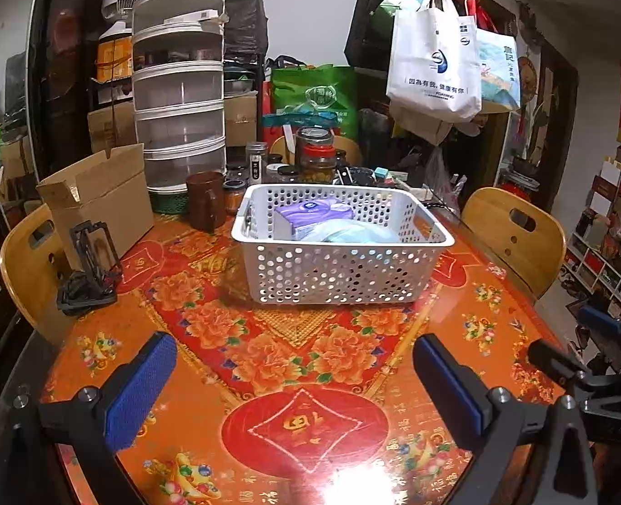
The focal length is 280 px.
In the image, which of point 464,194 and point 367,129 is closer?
point 464,194

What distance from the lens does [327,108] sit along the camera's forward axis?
1083mm

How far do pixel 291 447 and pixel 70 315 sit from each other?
1.322 ft

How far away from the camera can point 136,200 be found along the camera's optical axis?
1.650ft

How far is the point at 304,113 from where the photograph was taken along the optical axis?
3.495 feet

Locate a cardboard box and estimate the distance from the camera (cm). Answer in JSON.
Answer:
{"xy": [97, 201], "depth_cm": 38.1}

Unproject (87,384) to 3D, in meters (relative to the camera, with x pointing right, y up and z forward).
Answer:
(-0.286, -0.173, 0.246)

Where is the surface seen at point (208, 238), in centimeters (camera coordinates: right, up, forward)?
(-21.4, 3.0, 56.4)

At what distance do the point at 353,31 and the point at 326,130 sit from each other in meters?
0.534

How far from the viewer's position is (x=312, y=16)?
1.087m

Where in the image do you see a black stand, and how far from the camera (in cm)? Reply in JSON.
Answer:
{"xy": [88, 264], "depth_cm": 32.6}

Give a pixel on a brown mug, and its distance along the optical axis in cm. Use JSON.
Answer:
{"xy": [205, 200], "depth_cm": 55.1}

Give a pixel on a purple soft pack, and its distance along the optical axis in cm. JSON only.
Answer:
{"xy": [311, 215], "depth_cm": 43.1}

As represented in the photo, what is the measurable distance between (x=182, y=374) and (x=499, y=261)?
0.682m

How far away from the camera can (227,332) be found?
364 mm

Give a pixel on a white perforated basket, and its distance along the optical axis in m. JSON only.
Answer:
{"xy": [338, 269], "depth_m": 0.359}

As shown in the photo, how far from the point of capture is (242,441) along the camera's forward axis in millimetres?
237

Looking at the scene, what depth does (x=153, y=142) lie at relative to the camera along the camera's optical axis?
21.70 inches

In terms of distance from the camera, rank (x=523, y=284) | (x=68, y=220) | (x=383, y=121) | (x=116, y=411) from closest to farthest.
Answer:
(x=116, y=411)
(x=68, y=220)
(x=523, y=284)
(x=383, y=121)

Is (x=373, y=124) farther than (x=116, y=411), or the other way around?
(x=373, y=124)

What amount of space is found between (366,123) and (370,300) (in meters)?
1.053

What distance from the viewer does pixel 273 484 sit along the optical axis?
200mm
